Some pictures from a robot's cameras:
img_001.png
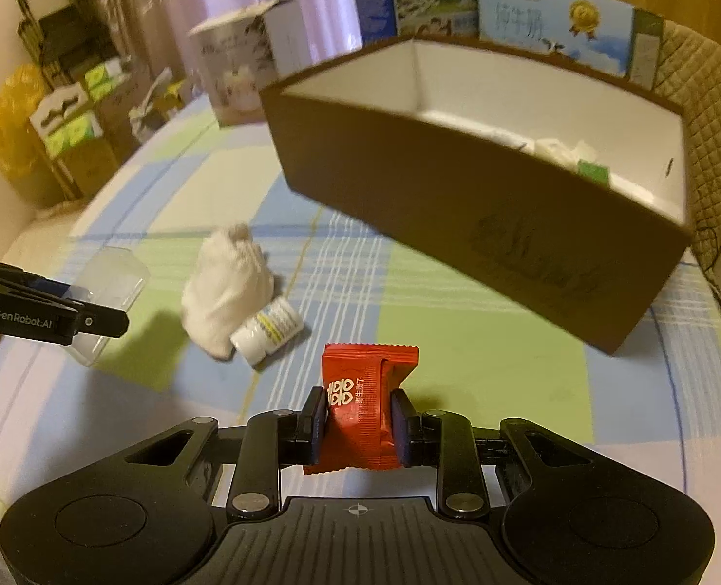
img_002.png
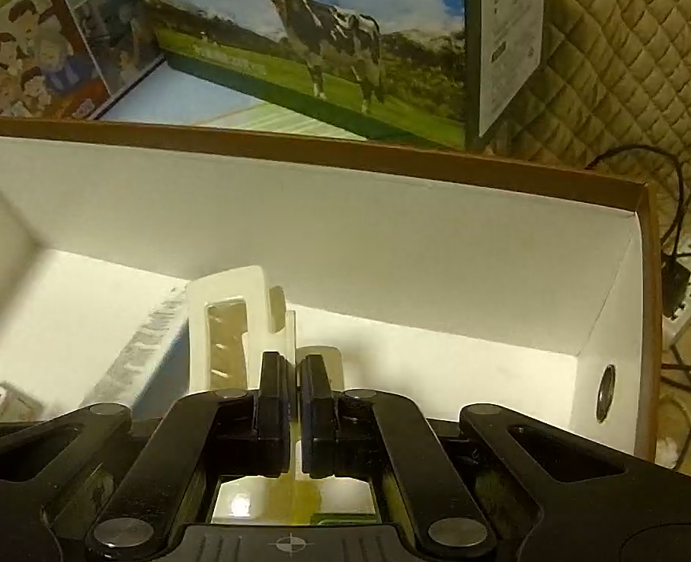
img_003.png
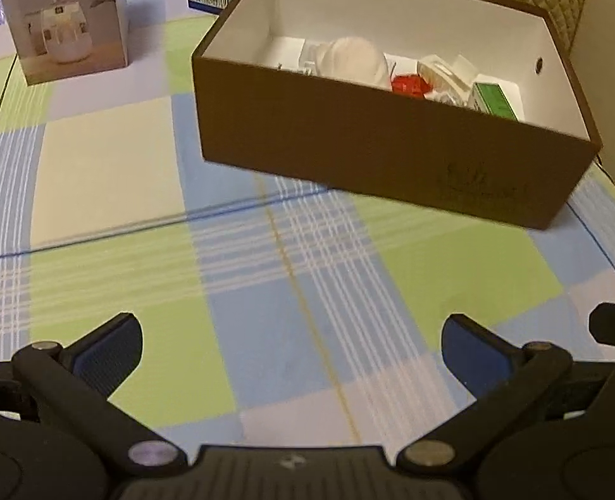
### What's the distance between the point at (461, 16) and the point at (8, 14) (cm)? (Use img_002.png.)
29.0 cm

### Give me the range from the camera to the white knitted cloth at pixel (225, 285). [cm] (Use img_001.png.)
24.1 cm

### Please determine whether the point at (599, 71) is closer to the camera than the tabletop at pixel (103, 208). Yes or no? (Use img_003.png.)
no

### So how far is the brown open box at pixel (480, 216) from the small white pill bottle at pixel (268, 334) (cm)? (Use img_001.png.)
15.6 cm

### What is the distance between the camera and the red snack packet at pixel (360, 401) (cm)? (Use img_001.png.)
13.0 cm

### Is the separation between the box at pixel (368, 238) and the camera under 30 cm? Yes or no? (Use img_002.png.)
yes

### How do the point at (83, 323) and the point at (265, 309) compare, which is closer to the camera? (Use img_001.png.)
the point at (83, 323)

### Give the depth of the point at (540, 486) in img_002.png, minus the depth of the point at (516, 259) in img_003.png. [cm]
-32.6 cm

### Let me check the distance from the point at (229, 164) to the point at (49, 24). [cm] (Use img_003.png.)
27.4 cm

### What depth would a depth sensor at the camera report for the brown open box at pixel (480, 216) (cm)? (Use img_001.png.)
21.8 cm

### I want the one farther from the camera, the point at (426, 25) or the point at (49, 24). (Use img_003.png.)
the point at (426, 25)

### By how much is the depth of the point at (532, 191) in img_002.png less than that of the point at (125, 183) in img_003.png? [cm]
23.8 cm

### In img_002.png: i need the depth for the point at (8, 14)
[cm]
30.1 cm

